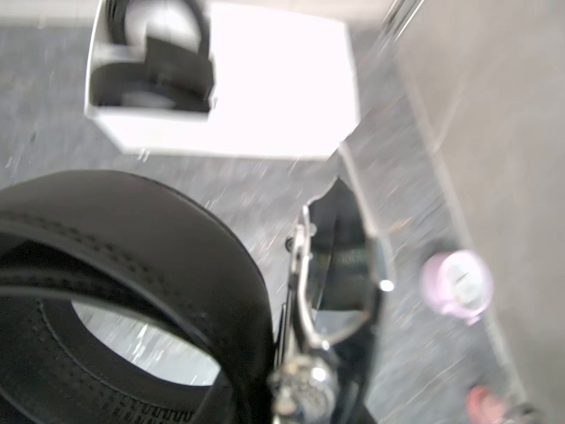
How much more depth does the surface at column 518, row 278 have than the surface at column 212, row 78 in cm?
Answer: Something like 11.3 centimetres.
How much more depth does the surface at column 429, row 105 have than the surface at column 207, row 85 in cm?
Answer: Something like 22.8 centimetres.
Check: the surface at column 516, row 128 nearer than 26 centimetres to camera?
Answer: no
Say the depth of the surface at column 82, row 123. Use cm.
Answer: Approximately 32.6 centimetres.
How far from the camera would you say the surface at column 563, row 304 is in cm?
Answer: Roughly 33.0 centimetres from the viewpoint.
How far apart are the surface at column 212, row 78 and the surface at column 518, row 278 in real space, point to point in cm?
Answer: Around 52.0 centimetres.
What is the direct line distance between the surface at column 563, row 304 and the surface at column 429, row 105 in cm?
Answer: About 37.2 centimetres, straight-line.
